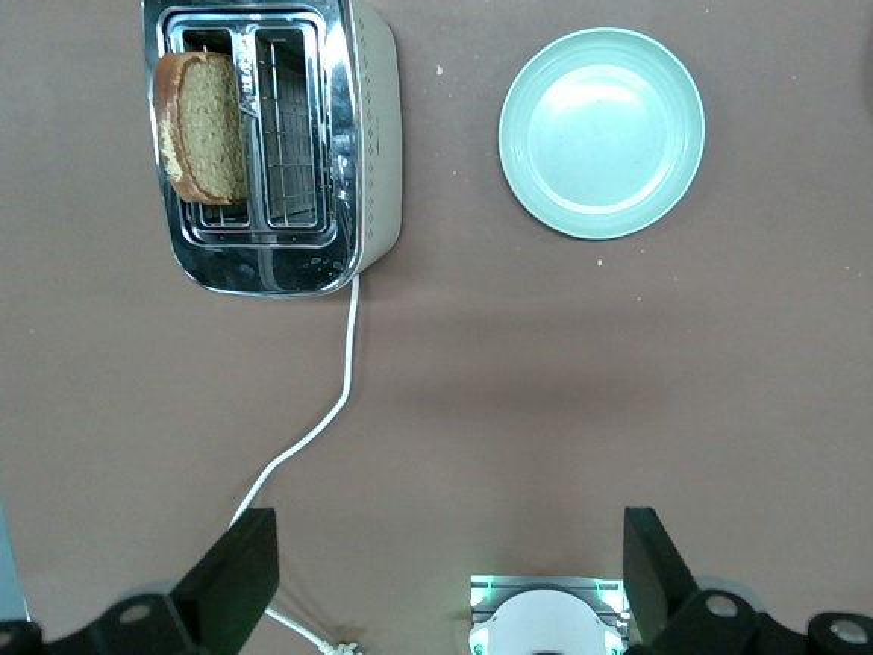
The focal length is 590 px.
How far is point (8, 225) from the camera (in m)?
0.634
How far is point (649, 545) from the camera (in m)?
0.128
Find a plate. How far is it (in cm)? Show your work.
Location: (600, 125)
Edges: (601, 28), (601, 238)
Size in the image = 238 - 28 = 210 px
Actual size ~ 19.9 cm
Distance = focal length * actual size / size in the image = 590 * 19.9 / 210 = 55.9 cm
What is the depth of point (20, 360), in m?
0.671
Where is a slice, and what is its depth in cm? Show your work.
Location: (197, 94)
Edges: (191, 52), (206, 203)
Size in the image = sqrt((206 - 191)**2 + (203 - 52)**2) = 152 px
Actual size ~ 10.0 cm
Distance = focal length * actual size / size in the image = 590 * 10.0 / 152 = 38.8 cm
